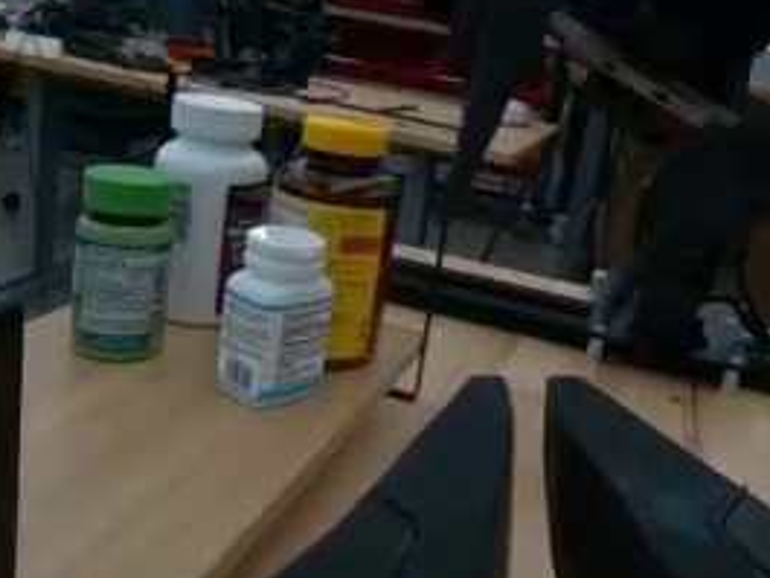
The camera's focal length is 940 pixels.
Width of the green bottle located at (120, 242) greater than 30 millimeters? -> Yes.
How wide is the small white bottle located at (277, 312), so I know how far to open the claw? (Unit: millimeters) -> 51
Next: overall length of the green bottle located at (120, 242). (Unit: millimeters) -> 99
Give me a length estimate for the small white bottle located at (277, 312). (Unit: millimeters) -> 88
